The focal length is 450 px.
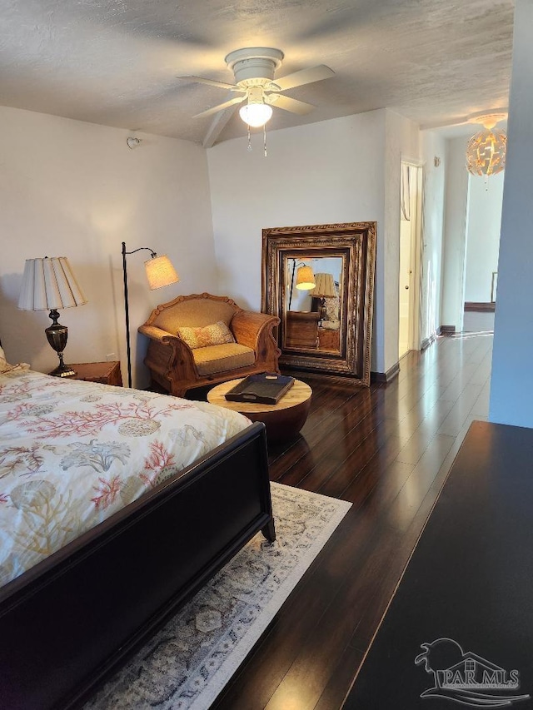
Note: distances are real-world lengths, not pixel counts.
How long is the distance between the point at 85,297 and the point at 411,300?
3.94m

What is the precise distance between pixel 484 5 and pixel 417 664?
288cm

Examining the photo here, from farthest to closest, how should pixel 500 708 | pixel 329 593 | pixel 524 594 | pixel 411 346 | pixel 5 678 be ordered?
pixel 411 346 > pixel 329 593 > pixel 5 678 > pixel 524 594 > pixel 500 708

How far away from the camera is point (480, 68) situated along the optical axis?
3211mm

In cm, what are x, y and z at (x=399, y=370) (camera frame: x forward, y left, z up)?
(509, -149, -18)

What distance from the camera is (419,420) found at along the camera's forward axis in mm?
3705

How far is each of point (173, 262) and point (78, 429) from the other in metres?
3.27

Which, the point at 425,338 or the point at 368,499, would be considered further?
the point at 425,338

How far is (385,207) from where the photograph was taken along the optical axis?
4.36 metres

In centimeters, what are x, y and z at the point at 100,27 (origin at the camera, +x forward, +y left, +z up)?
(231, 85, 167)

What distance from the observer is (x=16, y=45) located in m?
2.40

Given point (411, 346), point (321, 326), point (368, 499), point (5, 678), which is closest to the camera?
point (5, 678)

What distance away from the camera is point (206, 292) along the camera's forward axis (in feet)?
17.3

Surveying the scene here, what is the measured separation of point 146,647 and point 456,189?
22.0 ft

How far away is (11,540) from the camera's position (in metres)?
1.27

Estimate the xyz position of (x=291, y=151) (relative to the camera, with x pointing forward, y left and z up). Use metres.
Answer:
(4.71, -0.26, 2.11)

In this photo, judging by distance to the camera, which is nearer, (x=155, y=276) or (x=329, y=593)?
(x=329, y=593)

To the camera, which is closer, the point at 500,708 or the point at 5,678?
the point at 500,708

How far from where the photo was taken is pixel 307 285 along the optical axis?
487 cm

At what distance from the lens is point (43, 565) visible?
4.10 ft

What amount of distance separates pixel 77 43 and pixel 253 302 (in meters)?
3.17

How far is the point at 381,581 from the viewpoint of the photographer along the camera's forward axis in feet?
6.58

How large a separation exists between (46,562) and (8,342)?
2.70m
